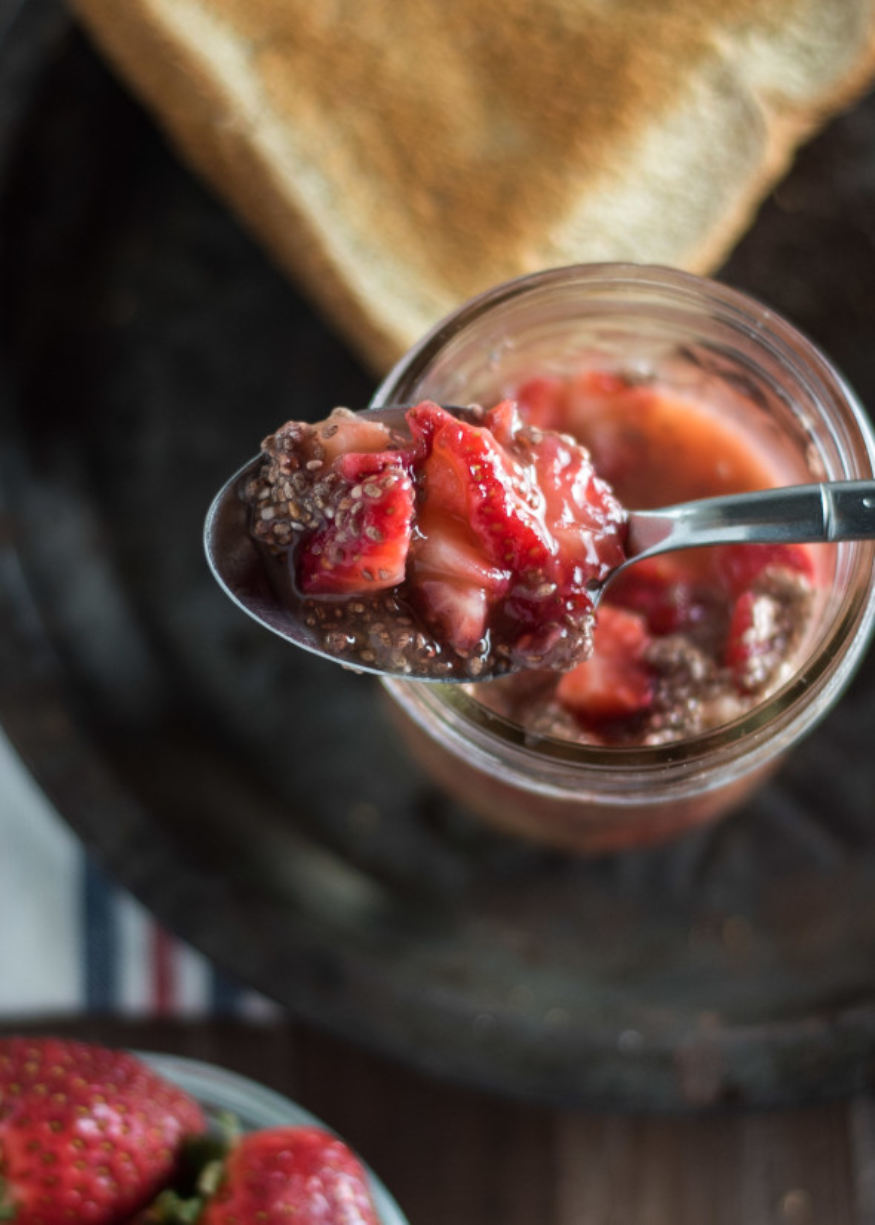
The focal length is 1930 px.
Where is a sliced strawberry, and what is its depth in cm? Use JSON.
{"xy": [481, 490], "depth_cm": 22.0}
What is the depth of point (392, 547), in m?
0.22
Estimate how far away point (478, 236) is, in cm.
29.2
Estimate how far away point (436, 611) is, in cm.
22.6
